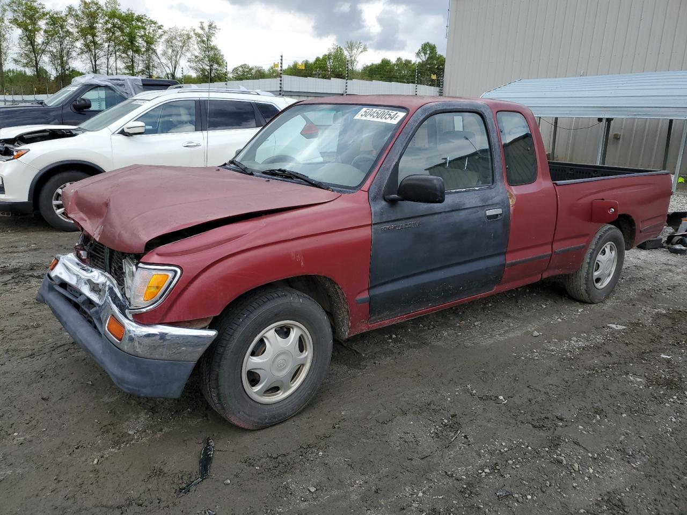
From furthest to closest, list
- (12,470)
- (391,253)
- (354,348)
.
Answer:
(354,348) > (391,253) > (12,470)

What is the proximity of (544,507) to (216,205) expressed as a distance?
219cm

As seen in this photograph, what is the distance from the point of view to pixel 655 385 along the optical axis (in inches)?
145

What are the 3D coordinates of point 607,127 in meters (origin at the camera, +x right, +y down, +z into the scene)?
(7.14, -3.51, 14.62)

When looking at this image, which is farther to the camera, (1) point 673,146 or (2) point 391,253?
(1) point 673,146

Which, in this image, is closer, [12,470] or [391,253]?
[12,470]

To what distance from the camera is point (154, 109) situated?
7.58 m

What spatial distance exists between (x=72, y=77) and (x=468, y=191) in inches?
1796

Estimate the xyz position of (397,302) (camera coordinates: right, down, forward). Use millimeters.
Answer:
(351, 295, 3514)

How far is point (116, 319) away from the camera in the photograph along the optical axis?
264 cm

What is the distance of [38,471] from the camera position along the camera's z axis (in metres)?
2.63

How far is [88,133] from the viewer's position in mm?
7359

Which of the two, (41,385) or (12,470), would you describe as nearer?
(12,470)

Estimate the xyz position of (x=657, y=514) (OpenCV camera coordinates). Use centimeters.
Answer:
(145, 119, 249)

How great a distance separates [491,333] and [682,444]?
165 cm

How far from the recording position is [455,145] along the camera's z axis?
3857mm

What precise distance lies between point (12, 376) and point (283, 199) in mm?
2142

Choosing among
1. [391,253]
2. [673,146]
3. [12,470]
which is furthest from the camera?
[673,146]

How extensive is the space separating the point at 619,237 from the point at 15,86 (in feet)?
151

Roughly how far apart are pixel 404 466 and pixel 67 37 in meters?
47.8

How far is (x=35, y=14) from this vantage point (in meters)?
39.1

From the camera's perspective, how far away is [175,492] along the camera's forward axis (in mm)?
2531

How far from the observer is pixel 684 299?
546 centimetres
